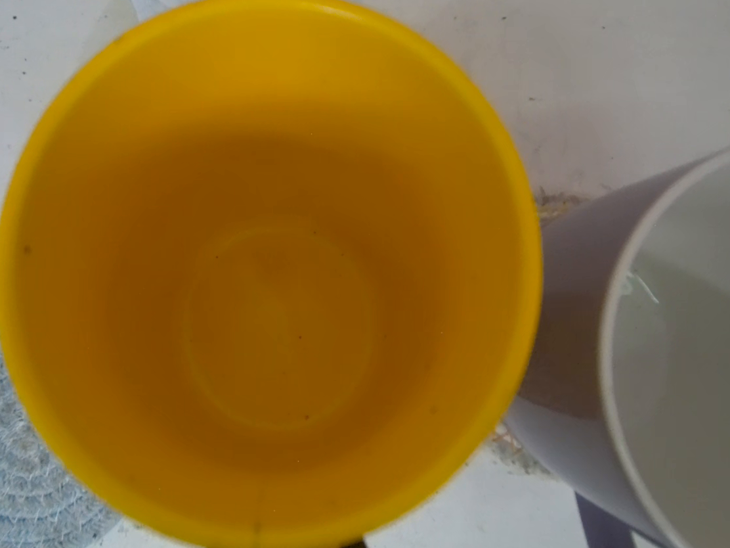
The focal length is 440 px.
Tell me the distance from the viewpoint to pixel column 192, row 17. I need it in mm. 68 millimetres
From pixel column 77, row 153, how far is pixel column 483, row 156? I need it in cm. 7 centimetres
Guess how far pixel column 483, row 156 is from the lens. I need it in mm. 77 millimetres
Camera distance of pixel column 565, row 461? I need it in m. 0.12 metres
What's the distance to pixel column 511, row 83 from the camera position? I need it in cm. 20 centimetres
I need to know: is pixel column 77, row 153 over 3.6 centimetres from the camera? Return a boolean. True
